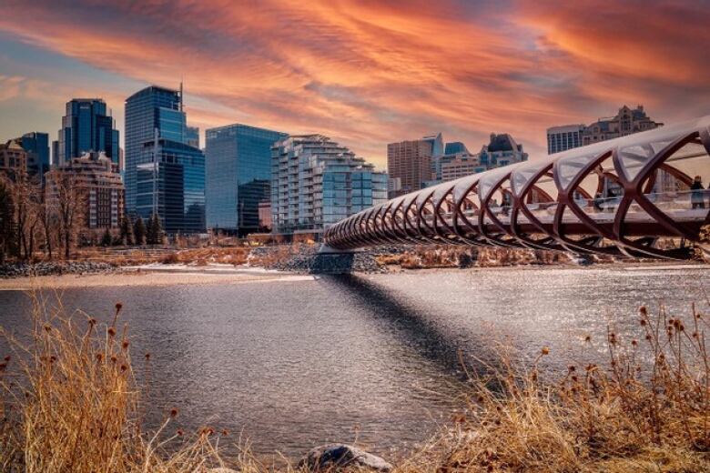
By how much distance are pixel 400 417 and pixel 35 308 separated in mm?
9424

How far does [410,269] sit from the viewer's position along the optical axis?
75688 millimetres

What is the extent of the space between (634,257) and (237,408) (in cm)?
1323

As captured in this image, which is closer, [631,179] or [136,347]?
[631,179]

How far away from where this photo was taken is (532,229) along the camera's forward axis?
21781 millimetres

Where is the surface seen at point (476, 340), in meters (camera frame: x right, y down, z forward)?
(4.85, 4.16, 23.58)

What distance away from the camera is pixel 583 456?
22.3 ft

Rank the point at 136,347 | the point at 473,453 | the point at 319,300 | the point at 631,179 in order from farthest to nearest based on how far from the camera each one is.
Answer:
the point at 319,300, the point at 136,347, the point at 631,179, the point at 473,453

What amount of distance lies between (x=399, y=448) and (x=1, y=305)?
112ft

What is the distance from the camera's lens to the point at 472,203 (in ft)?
104

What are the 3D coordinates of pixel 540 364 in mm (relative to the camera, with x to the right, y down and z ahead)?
(5659, 3907, 18031)

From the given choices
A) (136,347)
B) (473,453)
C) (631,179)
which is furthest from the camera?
(136,347)

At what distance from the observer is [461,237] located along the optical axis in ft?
103

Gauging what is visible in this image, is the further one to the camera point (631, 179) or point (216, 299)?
point (216, 299)

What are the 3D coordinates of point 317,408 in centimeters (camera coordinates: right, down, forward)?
(-94, 427, 1461)

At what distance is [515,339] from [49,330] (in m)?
19.6

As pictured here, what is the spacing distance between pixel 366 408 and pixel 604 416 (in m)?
7.62

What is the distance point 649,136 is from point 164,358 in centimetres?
1676

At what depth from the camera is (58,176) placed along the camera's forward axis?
7581cm

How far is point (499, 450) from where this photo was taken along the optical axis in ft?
25.0

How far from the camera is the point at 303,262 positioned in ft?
242

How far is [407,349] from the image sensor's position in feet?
74.0

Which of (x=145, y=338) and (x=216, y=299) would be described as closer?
(x=145, y=338)
